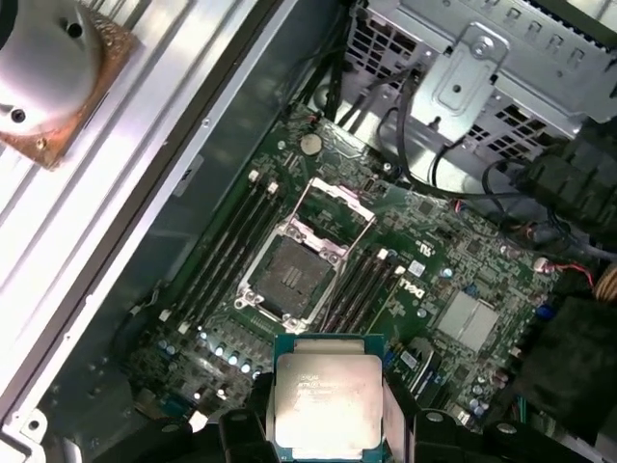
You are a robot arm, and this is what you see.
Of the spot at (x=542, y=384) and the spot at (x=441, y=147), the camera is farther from the spot at (x=441, y=147).
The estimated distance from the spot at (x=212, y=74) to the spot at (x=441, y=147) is 248 millimeters.
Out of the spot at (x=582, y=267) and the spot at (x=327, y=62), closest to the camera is the spot at (x=582, y=267).
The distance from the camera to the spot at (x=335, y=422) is 150 millimeters.
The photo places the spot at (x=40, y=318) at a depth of 369 millimeters.
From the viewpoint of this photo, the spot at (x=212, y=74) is 207 millimeters away.
